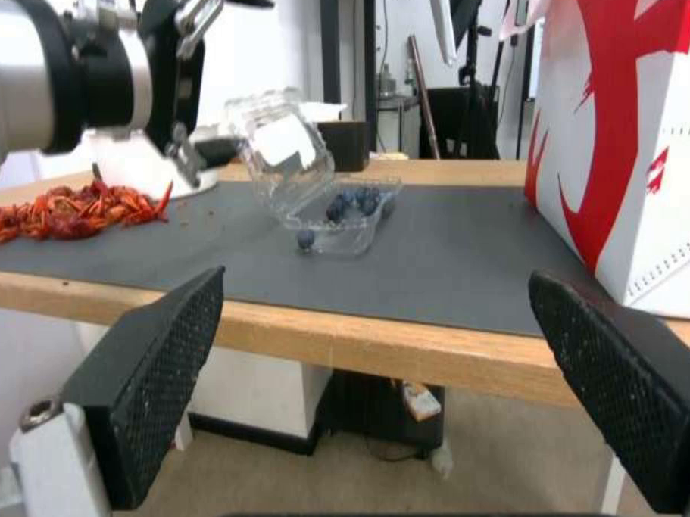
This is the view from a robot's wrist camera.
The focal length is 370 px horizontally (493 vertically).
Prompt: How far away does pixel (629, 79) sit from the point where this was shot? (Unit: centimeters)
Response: 25 centimeters.

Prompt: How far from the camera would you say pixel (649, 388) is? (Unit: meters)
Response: 0.07 meters.

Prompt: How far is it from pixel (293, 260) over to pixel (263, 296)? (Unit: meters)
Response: 0.07 meters.

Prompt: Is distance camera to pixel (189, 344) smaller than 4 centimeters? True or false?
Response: False.

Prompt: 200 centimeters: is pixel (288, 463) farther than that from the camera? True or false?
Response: False.

